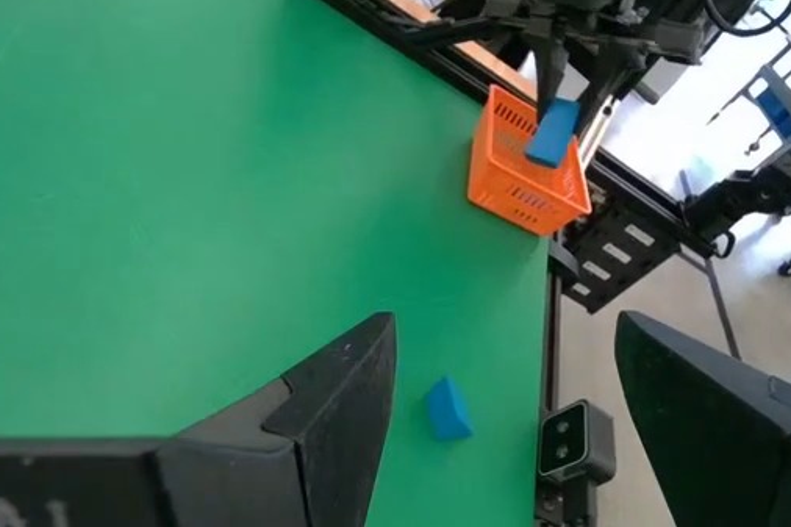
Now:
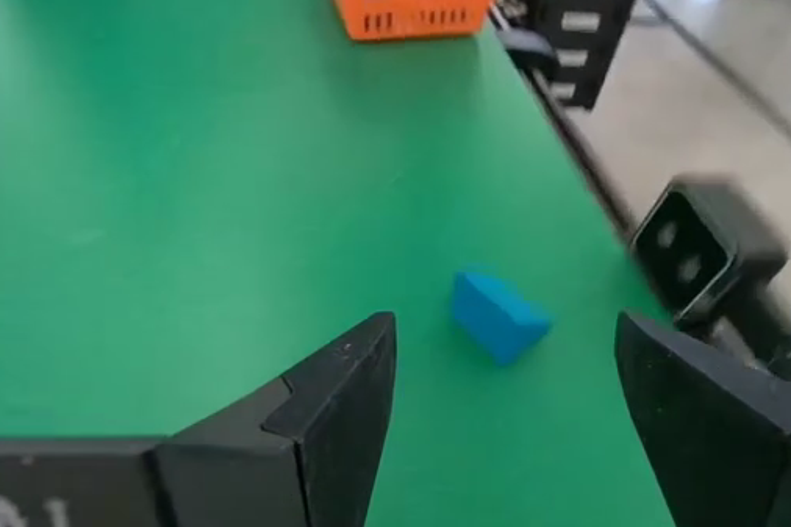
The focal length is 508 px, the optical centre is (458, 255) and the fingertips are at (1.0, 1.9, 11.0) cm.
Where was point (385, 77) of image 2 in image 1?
[470, 233]
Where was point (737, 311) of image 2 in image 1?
[570, 492]
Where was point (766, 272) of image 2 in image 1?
[598, 479]
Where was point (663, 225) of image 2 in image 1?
[561, 421]
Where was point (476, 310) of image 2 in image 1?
[440, 397]
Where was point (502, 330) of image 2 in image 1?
[447, 419]
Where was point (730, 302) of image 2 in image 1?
[572, 484]
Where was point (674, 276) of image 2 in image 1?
[553, 451]
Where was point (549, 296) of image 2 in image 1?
[481, 415]
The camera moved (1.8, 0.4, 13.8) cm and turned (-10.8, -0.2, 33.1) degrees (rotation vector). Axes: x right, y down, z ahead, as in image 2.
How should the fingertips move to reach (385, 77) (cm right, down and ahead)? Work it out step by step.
In image 1: (470, 233)
Lens distortion: small
With the camera's turn undone = (470, 233) rotated by (10.8, 0.2, -33.1) degrees = (430, 137)
Disparity in y = 137 - 77 = 60 px
Pixels from centre = 137 - 255 = -118 px
Depth = (focal length * move down - pixels from centre * move ahead) / disparity = (508 * 0.4 - (-118) * 13.8) / 60 = (203.2 - (-1628.4)) / 60 = 1831.6 / 60 = 30.5 cm
Right of the camera = (x - centre x) * depth / focal length = (385 - 458) * 30.5 / 508 = -4.4 cm
Down from the camera = (y - centre y) * depth / focal length = (77 - 255) * 30.5 / 508 = -10.7 cm
From the fingertips = (right, down, depth) - fingertips = (-4.4, -10.7, 30.5) - (1.0, 1.9, 11.0) = (-5.4, -12.6, 19.5) cm
Would closing now pinch that exact spot? no
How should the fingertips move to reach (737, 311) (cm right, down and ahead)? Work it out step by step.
In image 1: (570, 492)
Lens distortion: small
With the camera's turn undone = (570, 492) rotated by (10.8, 0.2, -33.1) degrees = (646, 296)
Disparity in x = 646 - 737 = -91 px
Pixels from centre = 646 - 458 = 188 px
Depth = (focal length * move right - pixels from centre * move ahead) / disparity = (508 * 1.8 - 188 * 13.8) / (-91) = (914.4 - 2594.4) / (-91) = -1680 / (-91) = 18.5 cm
Right of the camera = (x - centre x) * depth / focal length = (737 - 458) * 18.5 / 508 = 10.2 cm
Down from the camera = (y - centre y) * depth / focal length = (311 - 255) * 18.5 / 508 = 2.0 cm
From the fingertips = (right, down, depth) - fingertips = (10.2, 2.0, 18.5) - (1.0, 1.9, 11.0) = (9.2, 0.1, 7.5) cm
Would closing now pinch that exact spot? no
